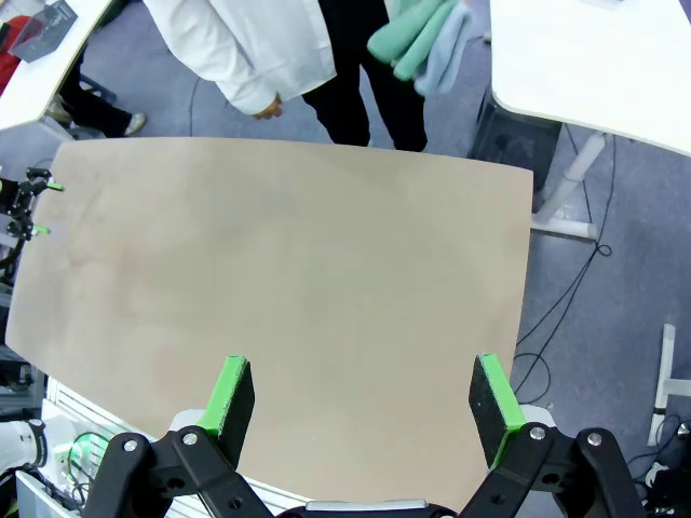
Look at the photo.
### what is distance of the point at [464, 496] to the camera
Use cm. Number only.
50.6

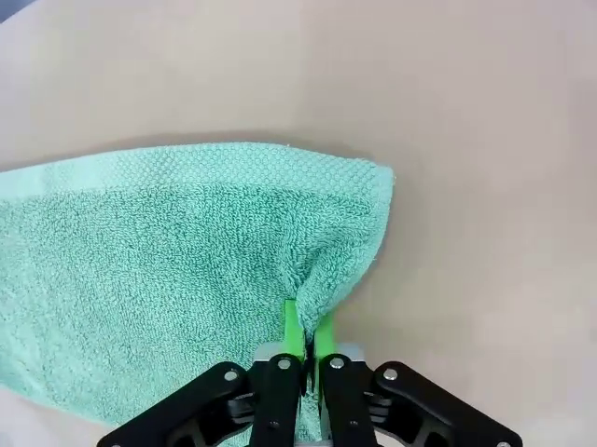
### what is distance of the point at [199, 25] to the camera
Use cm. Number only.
12.0

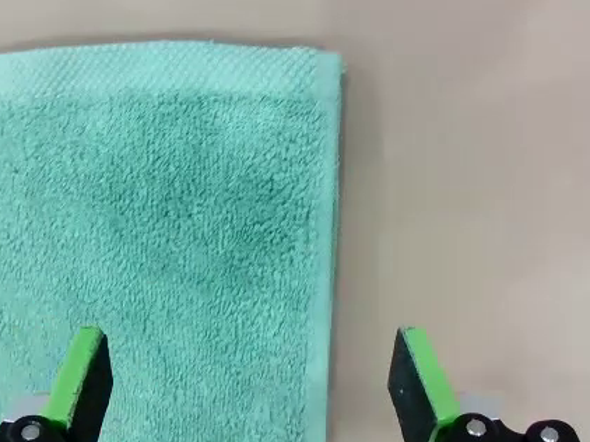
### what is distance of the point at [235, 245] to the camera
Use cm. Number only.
16.9

